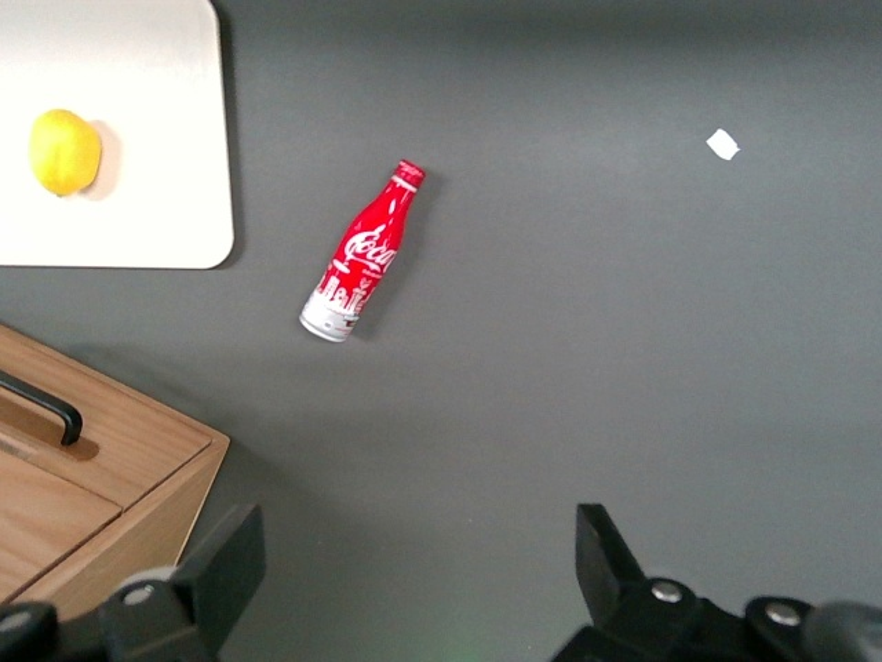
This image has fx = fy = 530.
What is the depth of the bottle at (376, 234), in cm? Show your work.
Actual size ≈ 18.6 cm
Opposite edges: (317, 335), (416, 166)
Size in pixels = √((416 - 317)² + (335 - 166)²) = 196 px
Distance from the camera = focal length × actual size / size in pixels = 530 × 18.6 / 196 = 50.3 cm
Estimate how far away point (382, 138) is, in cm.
52.3
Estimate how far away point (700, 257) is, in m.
0.528
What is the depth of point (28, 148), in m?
0.501
